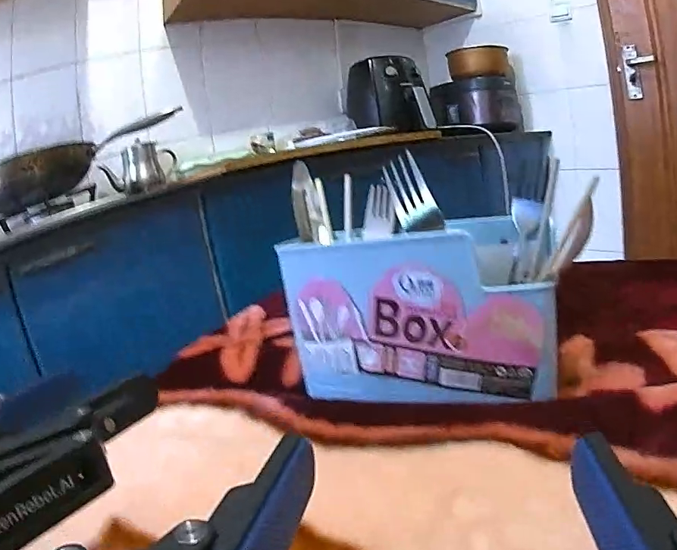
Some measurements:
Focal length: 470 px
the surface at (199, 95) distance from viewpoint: 51 inches
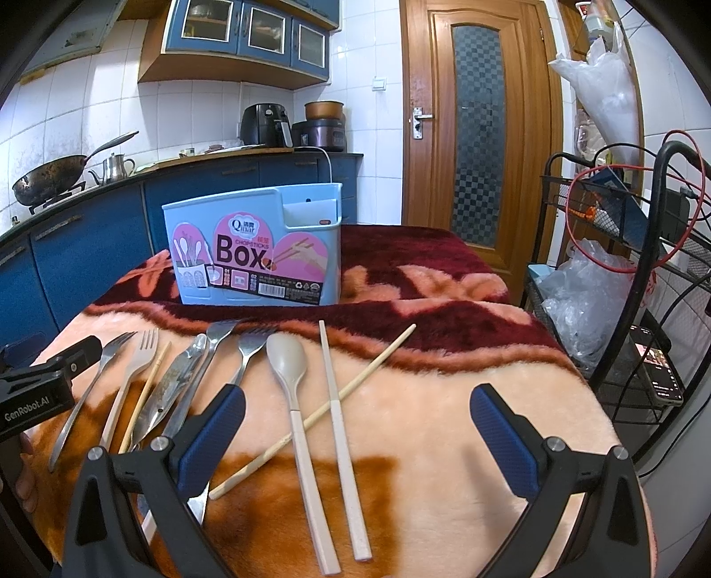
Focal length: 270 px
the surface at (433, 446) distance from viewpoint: 5 inches
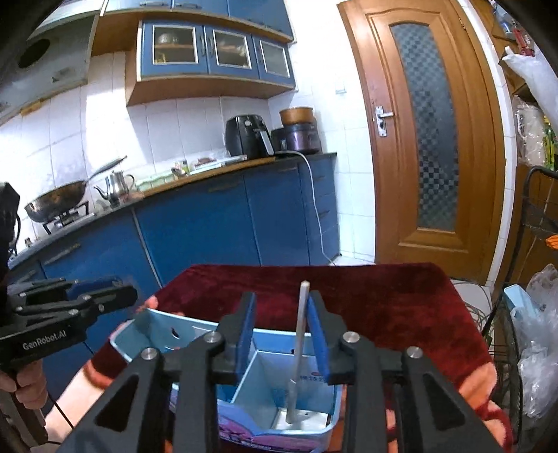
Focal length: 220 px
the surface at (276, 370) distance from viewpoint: 6 inches
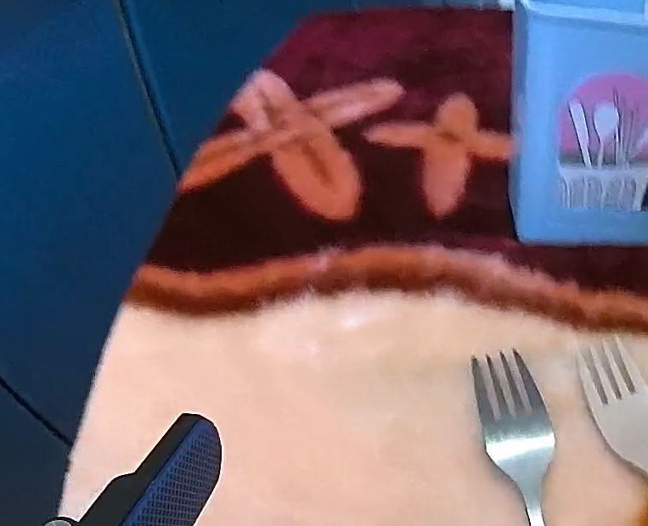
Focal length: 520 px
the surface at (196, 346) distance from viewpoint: 9 inches
